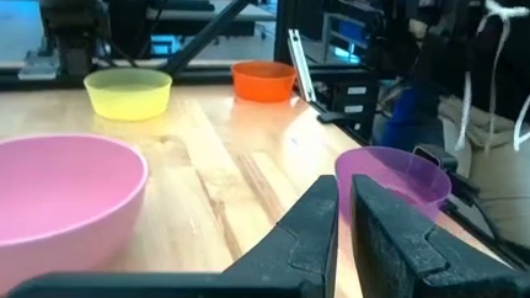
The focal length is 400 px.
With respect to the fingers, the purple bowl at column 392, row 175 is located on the right.
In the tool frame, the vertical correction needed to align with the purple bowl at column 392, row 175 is 14.9 cm down.
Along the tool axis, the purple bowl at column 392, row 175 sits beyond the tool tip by 31.3 cm.
